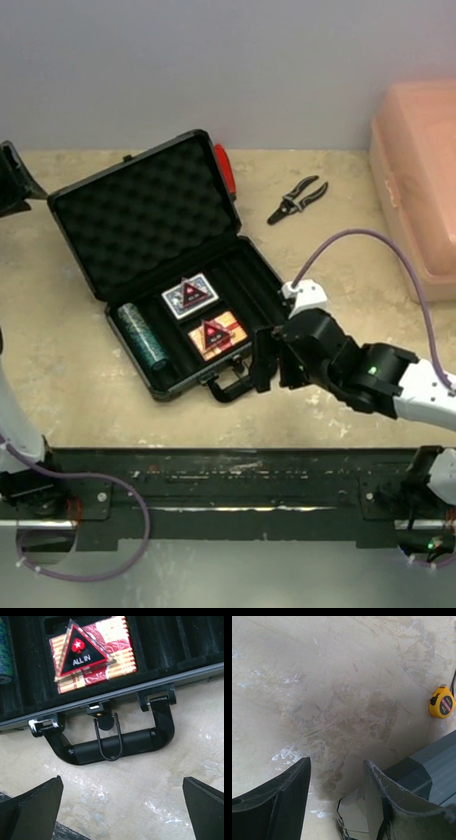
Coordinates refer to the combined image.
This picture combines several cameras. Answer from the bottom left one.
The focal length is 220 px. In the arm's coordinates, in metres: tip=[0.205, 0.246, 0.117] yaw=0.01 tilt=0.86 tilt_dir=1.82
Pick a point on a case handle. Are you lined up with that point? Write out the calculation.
Case handle: at (110, 743)
Spot straight below the gripper: (148, 765)
Gap right in the image ~ -0.038 m
Gap up in the image ~ 0.025 m
Image right, in the arm's axes = (cos(yaw), sin(yaw)) = (cos(0.01), sin(0.01)) = (1.000, 0.010)
Image up, in the arm's axes = (-sin(yaw), cos(yaw)) = (-0.010, 1.000)
Move = gap right * image right + gap up * image up = -0.038 * (1.000, 0.010) + 0.025 * (-0.010, 1.000) = (-0.038, 0.025) m
Goal = tip + move = (0.205, 0.246) + (-0.038, 0.025) = (0.167, 0.271) m
Distance to move = sqrt((-0.038)**2 + 0.025**2) = 0.045 m
Lined up (within 0.02 m)? 0.045 >= 0.02, so no
